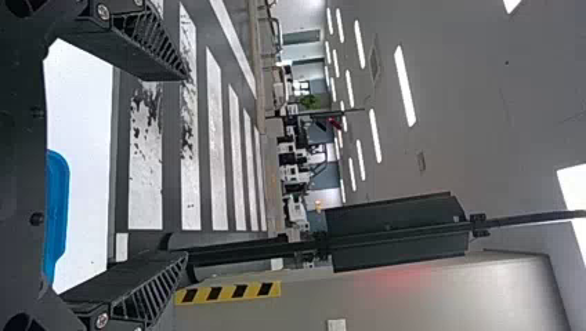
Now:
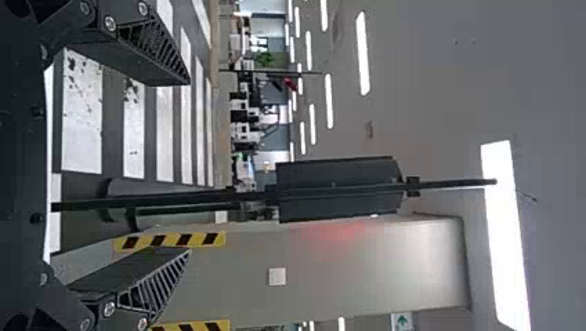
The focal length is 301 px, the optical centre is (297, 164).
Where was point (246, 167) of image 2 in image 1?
[298, 208]
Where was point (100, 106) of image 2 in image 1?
[160, 167]
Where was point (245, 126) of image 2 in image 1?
[294, 167]
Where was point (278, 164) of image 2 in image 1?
[327, 210]
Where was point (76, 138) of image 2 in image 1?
[140, 198]
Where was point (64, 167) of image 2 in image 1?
[130, 227]
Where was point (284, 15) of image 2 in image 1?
[322, 59]
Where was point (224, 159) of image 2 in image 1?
[276, 203]
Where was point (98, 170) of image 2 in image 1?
[160, 226]
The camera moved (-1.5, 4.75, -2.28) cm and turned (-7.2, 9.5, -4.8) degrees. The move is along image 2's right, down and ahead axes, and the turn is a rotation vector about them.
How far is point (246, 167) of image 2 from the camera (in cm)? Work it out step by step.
In image 1: (298, 208)
Lens distortion: small
Corrected for the turn = (298, 208) rotated by (7.2, -9.5, 4.8) degrees = (246, 168)
Parallax in y = 168 - 167 = 1 px, too small to triangulate
Depth by eye ≈ 962.2 cm
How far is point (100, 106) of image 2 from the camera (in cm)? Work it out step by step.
In image 1: (160, 167)
Lens distortion: small
Corrected for the turn = (160, 167) rotated by (7.2, -9.5, 4.8) degrees = (94, 112)
Parallax in x = 94 - 100 = -6 px, too small to triangulate
Depth by eye ≈ 205.2 cm
